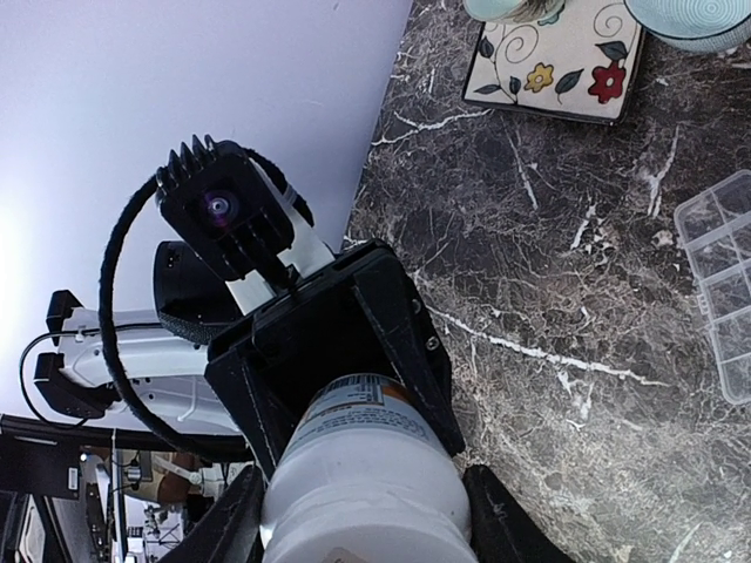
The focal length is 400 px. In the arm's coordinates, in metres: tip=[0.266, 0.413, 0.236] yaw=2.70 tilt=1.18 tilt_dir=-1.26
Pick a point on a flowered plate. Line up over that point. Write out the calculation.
Flowered plate: at (565, 65)
Where the gripper would land: (662, 412)
Gap right in the image ≈ -0.010 m
Gap up in the image ≈ 0.292 m
Image right, in the arm's axes = (cos(yaw), sin(yaw)) = (cos(2.70), sin(2.70)) = (-0.904, 0.427)
Image up, in the arm's axes = (-sin(yaw), cos(yaw)) = (-0.427, -0.904)
Move = gap right × image right + gap up × image up = -0.010 × (-0.904, 0.427) + 0.292 × (-0.427, -0.904) = (-0.116, -0.268) m
New position = tip + move = (0.266, 0.413) + (-0.116, -0.268) = (0.150, 0.145) m
Distance to move = √((-0.116)² + (-0.268)²) = 0.292 m
Lined up before moving (within 0.02 m)? 0.292 ≥ 0.02, so no
